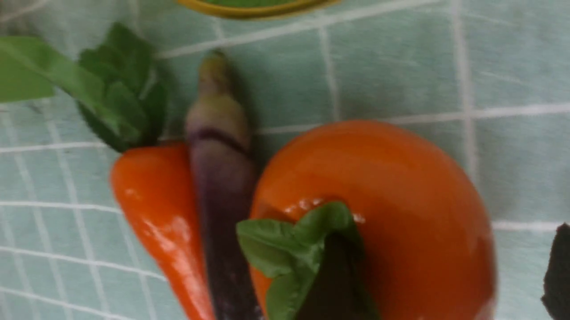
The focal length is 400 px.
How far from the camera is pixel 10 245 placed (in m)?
0.34

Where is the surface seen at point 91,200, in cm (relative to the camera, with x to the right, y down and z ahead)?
(-12.9, 2.1, 25.9)

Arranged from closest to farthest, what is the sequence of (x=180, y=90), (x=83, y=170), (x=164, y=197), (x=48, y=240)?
(x=164, y=197) → (x=180, y=90) → (x=83, y=170) → (x=48, y=240)

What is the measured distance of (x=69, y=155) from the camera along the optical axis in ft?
0.85

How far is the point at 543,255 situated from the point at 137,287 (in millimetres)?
228

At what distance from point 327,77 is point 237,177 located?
0.182 feet

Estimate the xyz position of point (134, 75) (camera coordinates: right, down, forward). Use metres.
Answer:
(-0.077, -0.045, 0.197)

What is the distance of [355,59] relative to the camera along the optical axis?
0.507 feet

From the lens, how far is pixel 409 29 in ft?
0.47

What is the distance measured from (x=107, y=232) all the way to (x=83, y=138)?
62mm

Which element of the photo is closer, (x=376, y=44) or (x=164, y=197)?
(x=376, y=44)

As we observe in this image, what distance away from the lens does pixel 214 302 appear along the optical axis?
16.7 centimetres

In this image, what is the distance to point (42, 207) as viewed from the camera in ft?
0.96

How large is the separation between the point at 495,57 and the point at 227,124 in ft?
0.34

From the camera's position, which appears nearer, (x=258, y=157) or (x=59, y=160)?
(x=258, y=157)

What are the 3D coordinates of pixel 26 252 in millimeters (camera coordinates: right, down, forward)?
(-214, 69, 325)

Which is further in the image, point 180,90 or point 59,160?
point 59,160

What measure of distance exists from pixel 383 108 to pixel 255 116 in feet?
0.20

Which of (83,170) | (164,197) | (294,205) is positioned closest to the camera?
(294,205)

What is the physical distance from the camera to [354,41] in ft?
0.50

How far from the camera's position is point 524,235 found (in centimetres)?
14.3

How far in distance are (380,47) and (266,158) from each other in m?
0.07

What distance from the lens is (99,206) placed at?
257 mm
